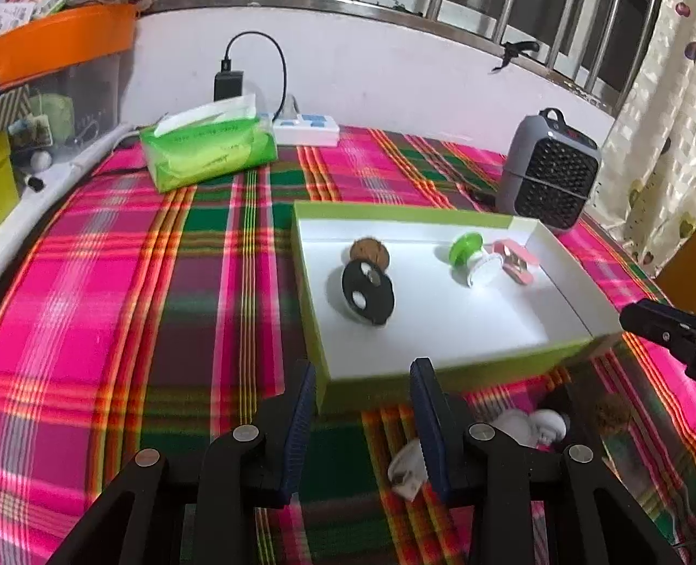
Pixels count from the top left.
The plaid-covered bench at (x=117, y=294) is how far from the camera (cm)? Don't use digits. nineteen centimetres
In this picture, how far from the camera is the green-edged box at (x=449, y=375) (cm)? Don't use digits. fifteen centimetres
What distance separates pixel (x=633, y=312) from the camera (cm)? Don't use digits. fifteen centimetres
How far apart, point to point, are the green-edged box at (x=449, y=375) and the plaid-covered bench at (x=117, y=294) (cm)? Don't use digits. twenty-one centimetres
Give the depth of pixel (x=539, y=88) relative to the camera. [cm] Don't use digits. fifty-two centimetres
